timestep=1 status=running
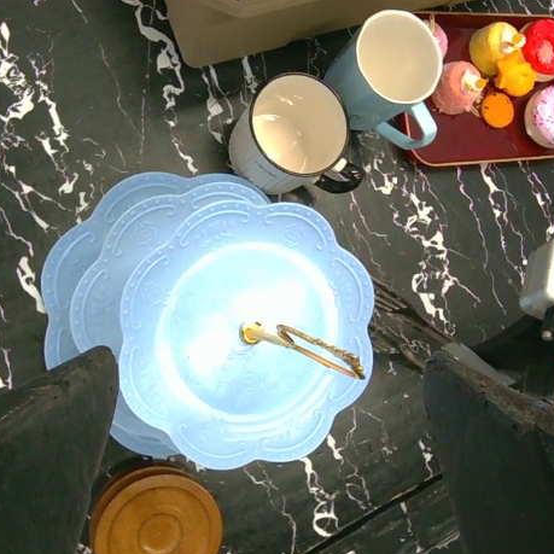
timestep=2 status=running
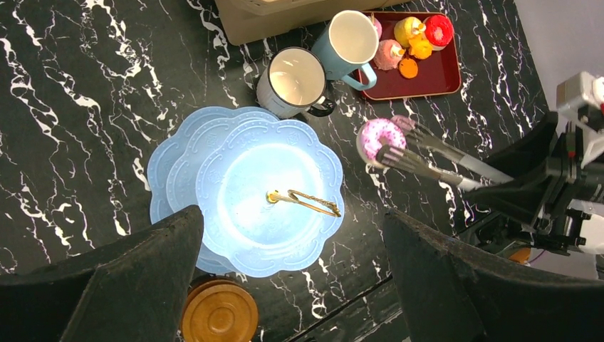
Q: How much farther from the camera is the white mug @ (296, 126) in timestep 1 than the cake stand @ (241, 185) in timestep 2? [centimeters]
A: 13.7 cm
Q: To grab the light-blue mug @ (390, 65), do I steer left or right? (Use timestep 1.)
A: right
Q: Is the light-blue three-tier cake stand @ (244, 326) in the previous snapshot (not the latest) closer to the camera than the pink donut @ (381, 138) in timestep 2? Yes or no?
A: yes
